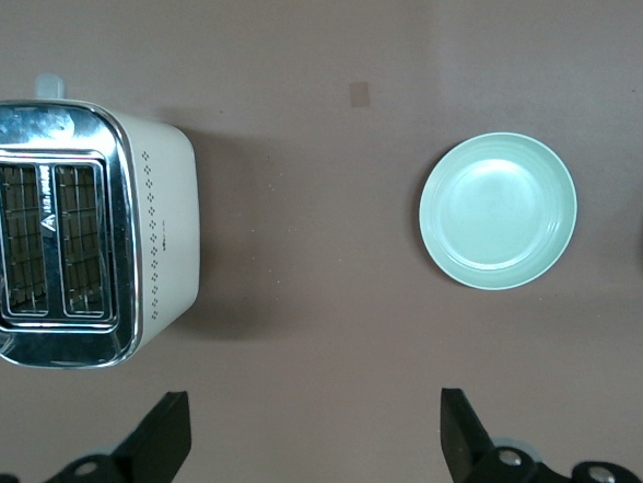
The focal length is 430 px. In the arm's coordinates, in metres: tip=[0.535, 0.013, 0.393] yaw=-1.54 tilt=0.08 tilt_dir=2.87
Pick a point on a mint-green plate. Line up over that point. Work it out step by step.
Mint-green plate: pixel (498, 207)
Spot straight below the gripper: (343, 237)
Offset right in the image ≈ 0.200 m
Offset up in the image ≈ 0.036 m
Image right, in the arm's axes = (cos(yaw), sin(yaw)) = (cos(-1.54), sin(-1.54)) = (0.031, -1.000)
Image up, in the arm's axes = (-sin(yaw), cos(yaw)) = (1.000, 0.031)
Move = offset right · image right + offset up · image up = 0.200 · (0.031, -1.000) + 0.036 · (1.000, 0.031) = (0.042, -0.199) m
Goal = tip + move = (0.535, 0.013) + (0.042, -0.199) = (0.577, -0.186) m
Distance to move = √(0.042² + (-0.199)²) = 0.203 m
Lined up already (within 0.02 m)? 0.203 ≥ 0.02, so no
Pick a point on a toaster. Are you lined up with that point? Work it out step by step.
Toaster: pixel (86, 195)
Spot straight below the gripper: (343, 237)
Offset right in the image ≈ -0.246 m
Offset up in the image ≈ 0.070 m
Image right, in the arm's axes = (cos(yaw), sin(yaw)) = (cos(-1.54), sin(-1.54)) = (0.031, -1.000)
Image up, in the arm's axes = (-sin(yaw), cos(yaw)) = (1.000, 0.031)
Move = offset right · image right + offset up · image up = -0.246 · (0.031, -1.000) + 0.070 · (1.000, 0.031) = (0.062, 0.248) m
Goal = tip + move = (0.535, 0.013) + (0.062, 0.248) = (0.597, 0.261) m
Distance to move = √(0.062² + 0.248²) = 0.256 m
Lined up (within 0.02 m)? 0.256 ≥ 0.02, so no
